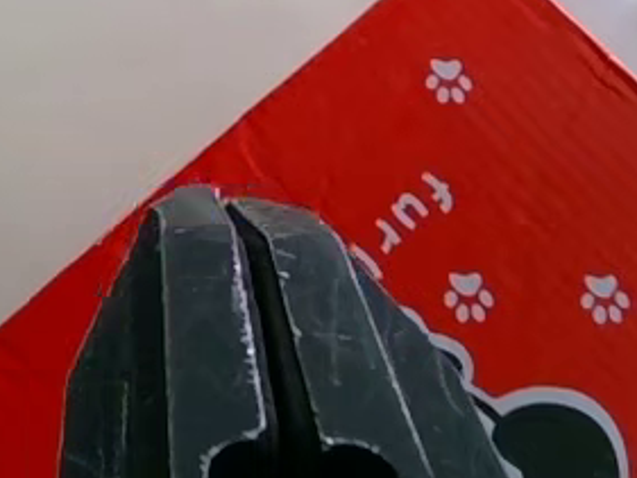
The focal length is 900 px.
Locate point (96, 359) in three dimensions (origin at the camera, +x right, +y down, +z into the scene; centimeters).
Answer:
(-1.8, 1.0, 7.0)

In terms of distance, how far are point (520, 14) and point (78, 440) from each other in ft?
0.406

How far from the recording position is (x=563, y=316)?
152mm

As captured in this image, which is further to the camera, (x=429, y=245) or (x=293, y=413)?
(x=429, y=245)

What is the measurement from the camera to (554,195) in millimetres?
156

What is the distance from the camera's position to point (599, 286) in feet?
0.505

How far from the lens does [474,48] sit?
0.160 meters

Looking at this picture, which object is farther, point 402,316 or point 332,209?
point 332,209

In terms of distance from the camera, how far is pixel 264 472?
0.063 meters

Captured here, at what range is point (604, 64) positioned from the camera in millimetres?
165

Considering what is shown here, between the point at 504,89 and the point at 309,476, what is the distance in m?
0.108

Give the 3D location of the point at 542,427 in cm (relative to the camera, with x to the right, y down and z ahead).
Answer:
(3.4, 2.9, 14.8)

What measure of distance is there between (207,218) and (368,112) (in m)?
0.079

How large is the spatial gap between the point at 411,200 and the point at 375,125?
0.014 meters

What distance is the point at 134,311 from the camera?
0.071m

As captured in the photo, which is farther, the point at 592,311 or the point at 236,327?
the point at 592,311

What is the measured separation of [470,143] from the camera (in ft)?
0.507

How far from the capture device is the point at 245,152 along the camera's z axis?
154 millimetres

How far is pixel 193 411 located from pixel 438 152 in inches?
3.91

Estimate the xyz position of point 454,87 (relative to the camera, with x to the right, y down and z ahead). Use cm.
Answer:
(2.3, -2.6, 15.7)

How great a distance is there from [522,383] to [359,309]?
0.082 m
